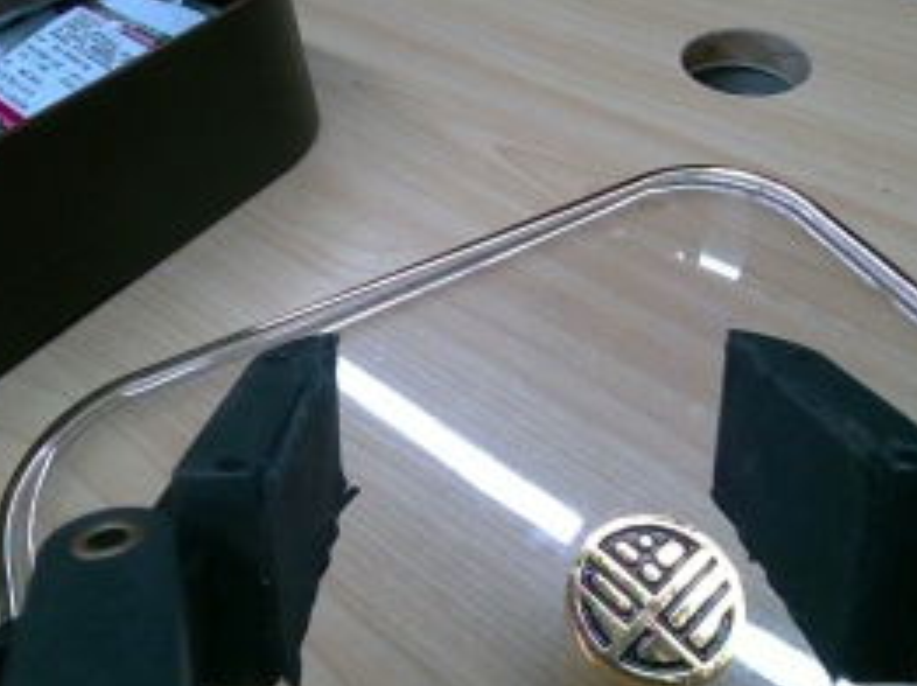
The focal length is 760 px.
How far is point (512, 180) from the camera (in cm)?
26.6
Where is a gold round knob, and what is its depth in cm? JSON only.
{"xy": [652, 579], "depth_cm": 14.2}
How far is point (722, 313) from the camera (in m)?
0.222
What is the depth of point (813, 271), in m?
0.231
